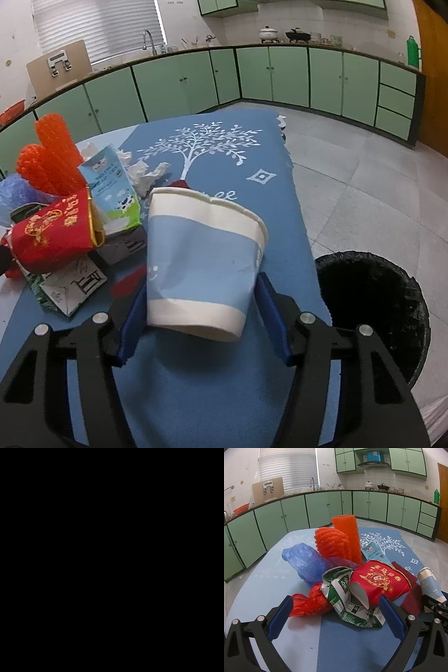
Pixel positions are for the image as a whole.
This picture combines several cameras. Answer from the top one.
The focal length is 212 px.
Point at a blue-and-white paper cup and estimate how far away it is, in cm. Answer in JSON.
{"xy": [203, 261], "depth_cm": 10.1}
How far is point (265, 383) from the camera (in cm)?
9.2
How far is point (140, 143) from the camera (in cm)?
37.4
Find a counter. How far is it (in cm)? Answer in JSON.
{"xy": [191, 52], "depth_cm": 156.2}
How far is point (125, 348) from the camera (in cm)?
6.5
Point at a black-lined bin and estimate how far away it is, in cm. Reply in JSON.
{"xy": [372, 306], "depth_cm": 34.2}
